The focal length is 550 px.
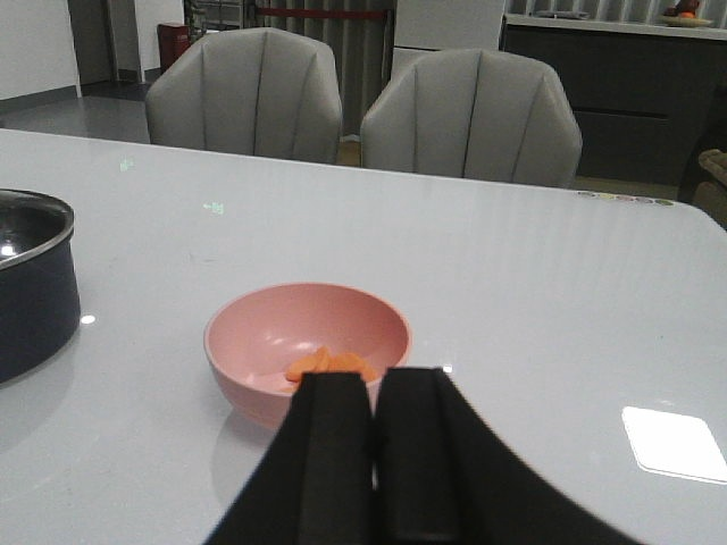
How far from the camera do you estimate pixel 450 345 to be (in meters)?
0.469

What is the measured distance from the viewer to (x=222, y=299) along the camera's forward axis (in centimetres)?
52.0

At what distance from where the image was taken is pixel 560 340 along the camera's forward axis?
0.487m

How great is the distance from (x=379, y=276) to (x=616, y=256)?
0.291 metres

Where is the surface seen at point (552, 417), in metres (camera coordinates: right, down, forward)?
(0.130, 0.111, 0.395)

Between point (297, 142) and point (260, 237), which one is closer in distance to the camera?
point (260, 237)

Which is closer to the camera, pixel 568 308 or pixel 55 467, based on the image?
pixel 55 467

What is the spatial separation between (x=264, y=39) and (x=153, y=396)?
1.177 m

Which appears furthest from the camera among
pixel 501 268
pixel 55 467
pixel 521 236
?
pixel 521 236

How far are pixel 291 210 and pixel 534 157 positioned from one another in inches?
28.25

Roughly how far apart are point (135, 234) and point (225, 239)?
10.2cm

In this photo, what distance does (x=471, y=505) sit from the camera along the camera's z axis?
78 millimetres

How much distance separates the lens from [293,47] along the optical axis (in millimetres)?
1361

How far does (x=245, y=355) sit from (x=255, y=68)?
112.4 cm

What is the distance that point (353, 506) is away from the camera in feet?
0.265

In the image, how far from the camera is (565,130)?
3.914 ft

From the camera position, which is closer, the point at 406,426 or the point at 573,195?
the point at 406,426

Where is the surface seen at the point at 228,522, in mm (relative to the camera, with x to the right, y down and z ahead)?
(-19, 35, 75)

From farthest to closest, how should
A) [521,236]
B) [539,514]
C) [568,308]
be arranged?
[521,236], [568,308], [539,514]

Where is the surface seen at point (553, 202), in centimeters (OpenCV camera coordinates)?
(27.2, -8.5, 81.9)

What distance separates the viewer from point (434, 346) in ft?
1.528

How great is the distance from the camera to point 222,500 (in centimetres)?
31.9

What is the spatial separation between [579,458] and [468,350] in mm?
127
